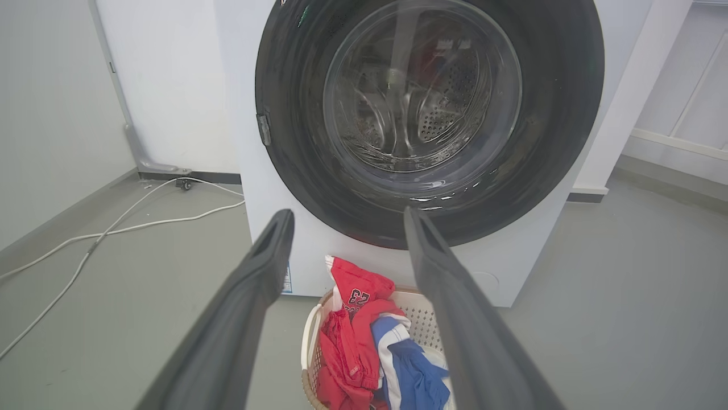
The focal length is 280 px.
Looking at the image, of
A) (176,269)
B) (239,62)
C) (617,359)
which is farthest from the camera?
(176,269)

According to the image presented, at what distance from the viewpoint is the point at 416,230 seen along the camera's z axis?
0.283 feet

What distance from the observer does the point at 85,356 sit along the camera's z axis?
549mm

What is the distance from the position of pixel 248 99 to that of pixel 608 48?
0.54 metres

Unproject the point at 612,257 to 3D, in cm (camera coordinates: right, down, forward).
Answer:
(82.6, 19.7, 88.0)

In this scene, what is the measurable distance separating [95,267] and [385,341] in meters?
0.86

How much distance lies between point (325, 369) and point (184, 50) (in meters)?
1.07

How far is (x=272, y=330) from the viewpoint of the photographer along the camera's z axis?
62.2 centimetres

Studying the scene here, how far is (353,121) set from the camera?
0.49m

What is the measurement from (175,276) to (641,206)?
5.884ft

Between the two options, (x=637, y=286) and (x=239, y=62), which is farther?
(x=637, y=286)

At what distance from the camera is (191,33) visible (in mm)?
903

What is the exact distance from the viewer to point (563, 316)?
0.69m

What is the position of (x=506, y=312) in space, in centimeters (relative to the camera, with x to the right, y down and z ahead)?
(36.5, 28.8, 68.8)

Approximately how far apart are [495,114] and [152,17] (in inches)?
43.24

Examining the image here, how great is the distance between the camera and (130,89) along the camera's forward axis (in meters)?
1.01

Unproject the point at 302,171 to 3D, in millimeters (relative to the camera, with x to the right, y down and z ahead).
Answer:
(-96, -44, 463)

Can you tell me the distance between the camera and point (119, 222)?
36.97 inches

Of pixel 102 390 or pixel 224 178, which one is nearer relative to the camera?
pixel 102 390

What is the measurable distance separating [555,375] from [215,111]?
4.186ft

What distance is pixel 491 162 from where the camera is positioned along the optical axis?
0.48 m

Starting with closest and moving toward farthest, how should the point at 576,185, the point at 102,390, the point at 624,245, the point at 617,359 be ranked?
the point at 102,390 → the point at 617,359 → the point at 624,245 → the point at 576,185

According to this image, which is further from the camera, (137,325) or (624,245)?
(624,245)
